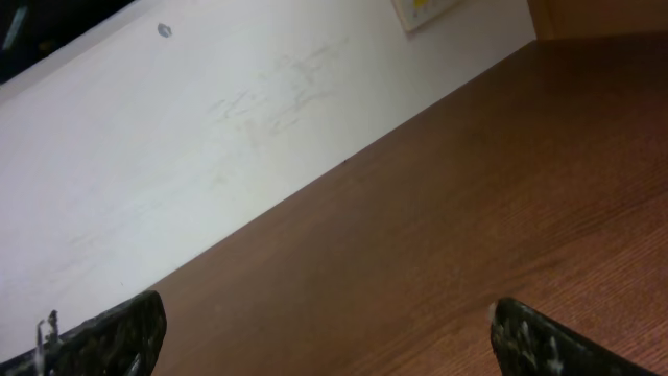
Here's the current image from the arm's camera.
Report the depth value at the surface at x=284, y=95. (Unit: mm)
586 mm
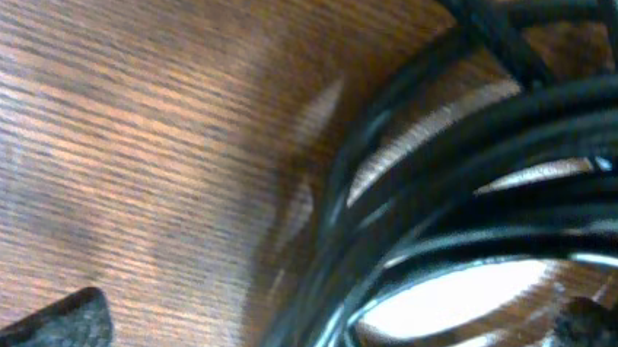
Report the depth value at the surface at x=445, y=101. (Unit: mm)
94 mm
